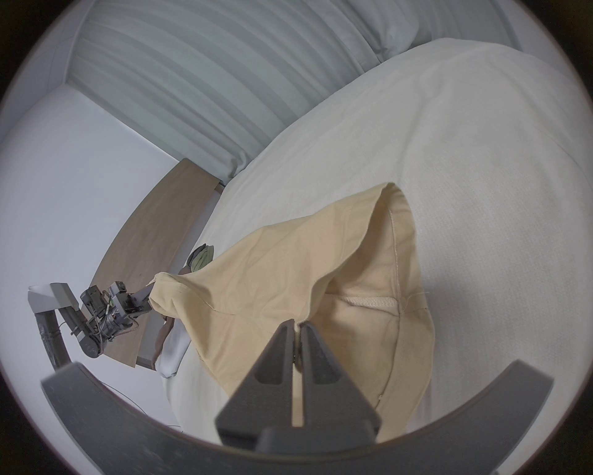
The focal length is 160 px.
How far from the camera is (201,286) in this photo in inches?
9.66

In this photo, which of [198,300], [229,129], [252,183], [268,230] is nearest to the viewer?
[268,230]

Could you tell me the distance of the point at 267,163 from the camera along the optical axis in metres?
0.678

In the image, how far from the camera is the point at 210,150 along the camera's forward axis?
1.089 meters

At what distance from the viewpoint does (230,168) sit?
1.220m

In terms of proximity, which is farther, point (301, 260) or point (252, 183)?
point (252, 183)

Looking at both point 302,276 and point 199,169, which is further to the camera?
point 199,169

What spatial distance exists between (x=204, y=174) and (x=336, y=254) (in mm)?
1506

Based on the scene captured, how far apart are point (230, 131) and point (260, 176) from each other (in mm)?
739

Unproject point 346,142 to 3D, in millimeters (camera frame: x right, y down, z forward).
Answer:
(101, -191, 283)

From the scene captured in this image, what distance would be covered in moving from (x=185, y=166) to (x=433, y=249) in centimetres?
158.0

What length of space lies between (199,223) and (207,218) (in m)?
0.082

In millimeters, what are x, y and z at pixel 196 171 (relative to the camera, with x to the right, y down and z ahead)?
(-854, -565, 1180)

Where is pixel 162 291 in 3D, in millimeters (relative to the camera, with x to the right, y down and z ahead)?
(-236, 96, 225)

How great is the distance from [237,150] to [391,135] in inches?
49.16

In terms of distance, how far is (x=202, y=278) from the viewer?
0.249m

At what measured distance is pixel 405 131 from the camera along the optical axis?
17.9 cm

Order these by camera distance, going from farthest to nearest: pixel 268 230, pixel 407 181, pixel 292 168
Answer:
pixel 292 168
pixel 268 230
pixel 407 181

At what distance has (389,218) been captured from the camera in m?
0.109

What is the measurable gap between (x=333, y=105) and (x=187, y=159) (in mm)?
1264

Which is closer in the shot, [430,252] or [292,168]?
[430,252]

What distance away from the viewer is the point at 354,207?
0.352 feet

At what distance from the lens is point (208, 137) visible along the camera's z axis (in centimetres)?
101.6
